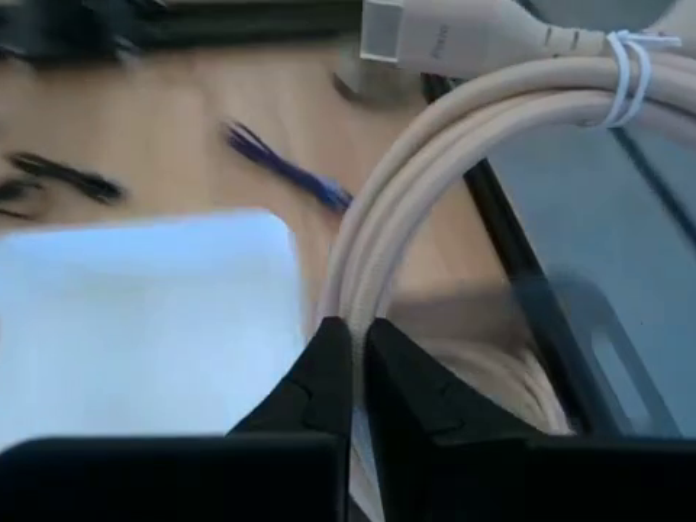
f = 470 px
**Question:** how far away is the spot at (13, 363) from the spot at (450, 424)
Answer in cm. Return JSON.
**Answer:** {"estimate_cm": 33.9}

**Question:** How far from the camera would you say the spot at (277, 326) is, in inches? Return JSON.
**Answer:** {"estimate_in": 14.0}

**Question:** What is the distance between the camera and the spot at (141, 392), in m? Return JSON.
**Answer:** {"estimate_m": 0.318}

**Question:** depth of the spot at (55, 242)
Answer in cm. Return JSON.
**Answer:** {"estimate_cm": 28.6}

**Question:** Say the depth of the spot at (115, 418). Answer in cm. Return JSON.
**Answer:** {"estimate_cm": 30.7}

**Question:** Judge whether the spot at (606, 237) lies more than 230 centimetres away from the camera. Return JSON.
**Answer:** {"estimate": false}

